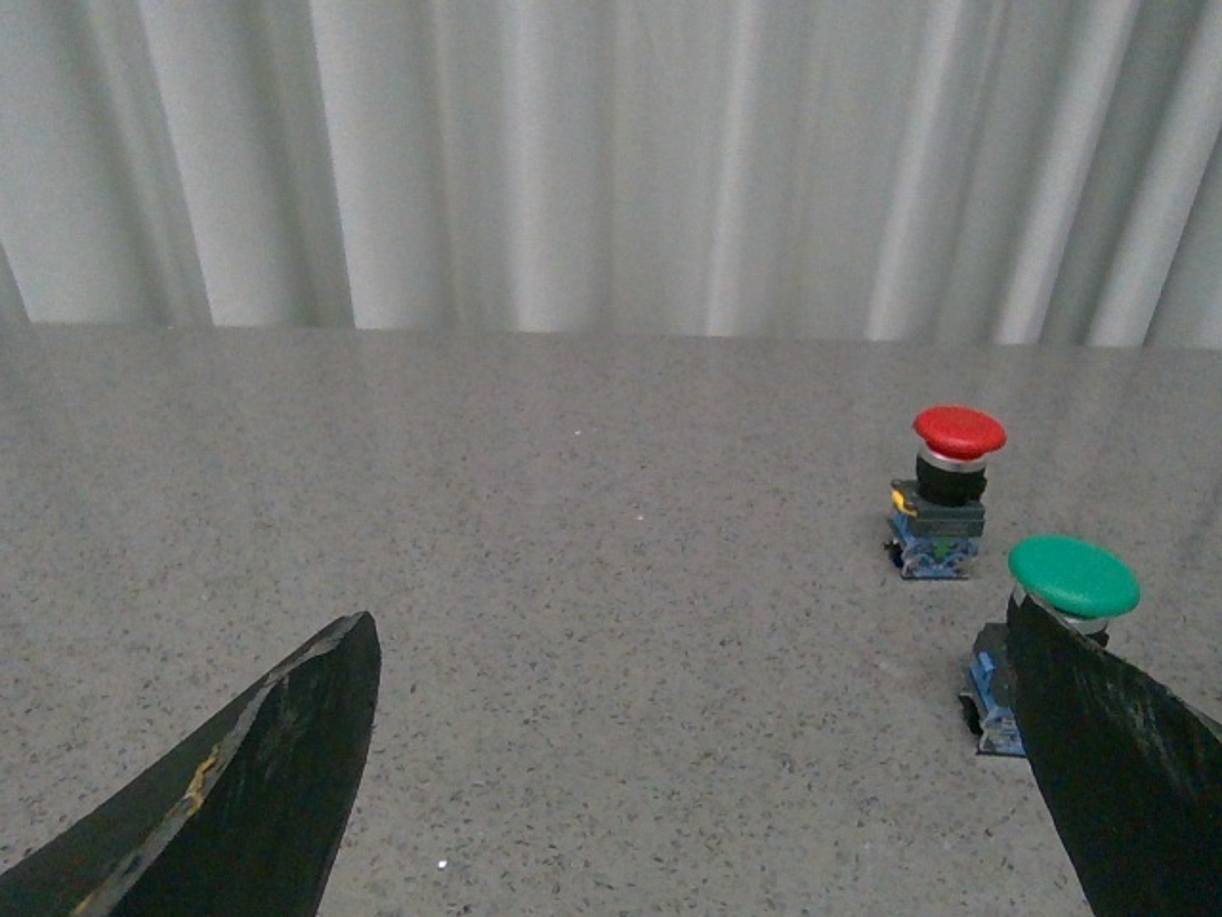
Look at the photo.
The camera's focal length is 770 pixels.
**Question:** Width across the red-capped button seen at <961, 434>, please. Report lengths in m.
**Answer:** Roughly 0.037 m

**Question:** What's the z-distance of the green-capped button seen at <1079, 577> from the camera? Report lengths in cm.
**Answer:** Roughly 24.2 cm

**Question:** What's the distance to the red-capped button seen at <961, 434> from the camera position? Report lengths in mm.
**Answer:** Roughly 329 mm

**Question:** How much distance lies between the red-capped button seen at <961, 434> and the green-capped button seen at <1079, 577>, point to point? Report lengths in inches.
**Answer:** Roughly 4.0 in

